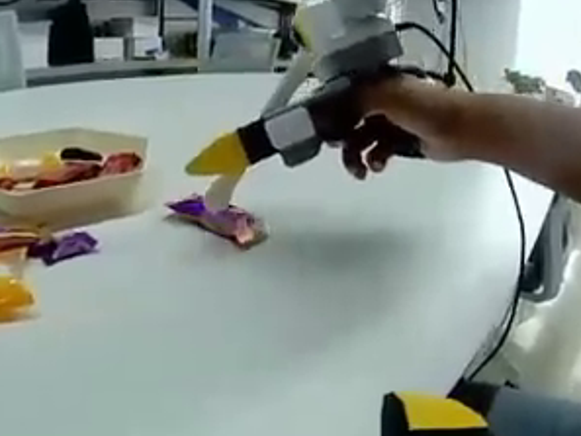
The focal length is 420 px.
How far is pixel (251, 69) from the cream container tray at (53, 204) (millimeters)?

2492 mm

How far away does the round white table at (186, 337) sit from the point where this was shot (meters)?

0.216 m

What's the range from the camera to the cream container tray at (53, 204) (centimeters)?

29.1 cm

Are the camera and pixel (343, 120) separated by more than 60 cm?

no

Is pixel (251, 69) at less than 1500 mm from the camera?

no

